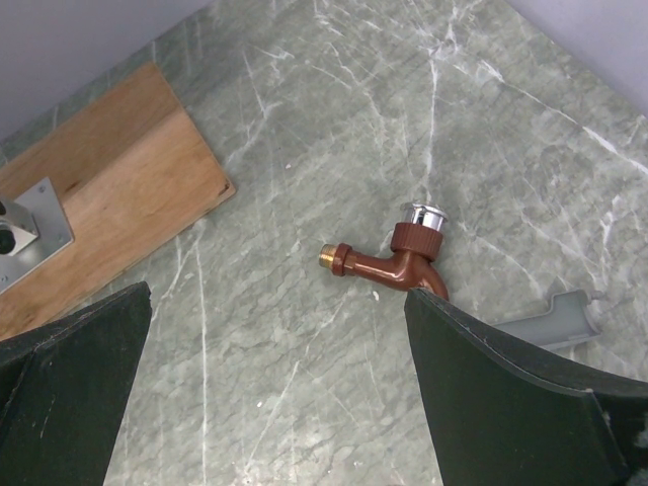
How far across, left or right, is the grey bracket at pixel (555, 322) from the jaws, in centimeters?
It comes to 19.4 cm to the right.
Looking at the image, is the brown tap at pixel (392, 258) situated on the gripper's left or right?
Looks like right.
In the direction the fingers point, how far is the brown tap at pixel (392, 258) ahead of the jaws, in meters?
That'd be 0.131 m.
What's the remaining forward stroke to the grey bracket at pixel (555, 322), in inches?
The grey bracket at pixel (555, 322) is 3.0 in ahead.
